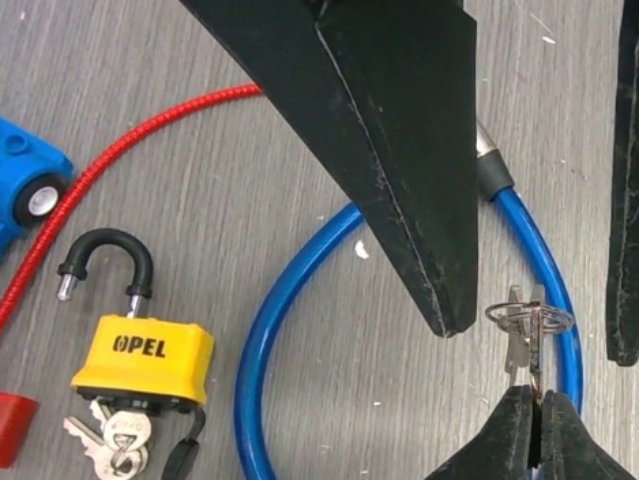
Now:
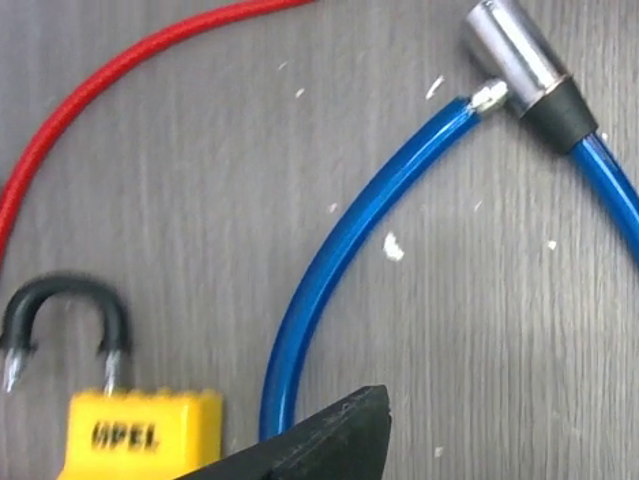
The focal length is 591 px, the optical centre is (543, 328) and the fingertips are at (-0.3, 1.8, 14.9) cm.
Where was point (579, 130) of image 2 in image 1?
[500, 183]
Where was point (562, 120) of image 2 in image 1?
[489, 176]
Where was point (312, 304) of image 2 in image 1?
[296, 278]
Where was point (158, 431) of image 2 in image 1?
[167, 346]
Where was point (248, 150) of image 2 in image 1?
[266, 173]
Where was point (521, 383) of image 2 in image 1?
[446, 358]
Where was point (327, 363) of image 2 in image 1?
[300, 325]
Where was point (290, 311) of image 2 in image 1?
[278, 283]
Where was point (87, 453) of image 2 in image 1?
[108, 354]
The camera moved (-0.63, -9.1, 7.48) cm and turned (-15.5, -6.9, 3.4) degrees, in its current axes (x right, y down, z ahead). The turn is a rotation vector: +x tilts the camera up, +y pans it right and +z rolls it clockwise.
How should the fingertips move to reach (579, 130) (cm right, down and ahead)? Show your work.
Match in image 1: (500, 183)
Lens distortion: small
With the camera's turn undone = (500, 183) rotated by (15.5, 6.9, -3.4) degrees = (556, -2)
Parallax in y = -2 - 130 = -132 px
Pixels from centre = -2 - 328 = -330 px
Depth = (focal length × move down - pixels from centre × move ahead) / parallax = (591 × (-9.1) - (-330) × 7.48) / (-132) = (-5378.1 - (-2468.4)) / (-132) = -2909.7 / (-132) = 22.0 cm
Right of the camera = (x - centre x) × depth / focal length = (579 - 543) × 22.0 / 591 = 1.3 cm
Down from the camera = (y - centre y) × depth / focal length = (130 - 328) × 22.0 / 591 = -7.4 cm
Offset = (right, down, depth) - fingertips = (1.3, -7.4, 22.0) - (-0.3, 1.8, 14.9) = (1.6, -9.2, 7.1) cm
Between the fingers? no
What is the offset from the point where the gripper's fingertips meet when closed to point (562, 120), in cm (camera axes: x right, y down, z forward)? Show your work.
Match in image 1: (489, 176)
Lens distortion: small
With the camera's turn undone = (489, 176) rotated by (15.5, 6.9, -3.4) degrees = (544, -9)
Parallax in y = -9 - 120 = -129 px
Pixels from centre = -9 - 328 = -337 px
Depth = (focal length × move down - pixels from centre × move ahead) / parallax = (591 × (-9.1) - (-337) × 7.48) / (-129) = (-5378.1 - (-2520.76)) / (-129) = -2857.34 / (-129) = 22.1 cm
Right of the camera = (x - centre x) × depth / focal length = (562 - 543) × 22.1 / 591 = 0.7 cm
Down from the camera = (y - centre y) × depth / focal length = (120 - 328) × 22.1 / 591 = -7.8 cm
Offset = (right, down, depth) - fingertips = (0.7, -7.8, 22.1) - (-0.3, 1.8, 14.9) = (1.0, -9.6, 7.2) cm
Between the fingers? no
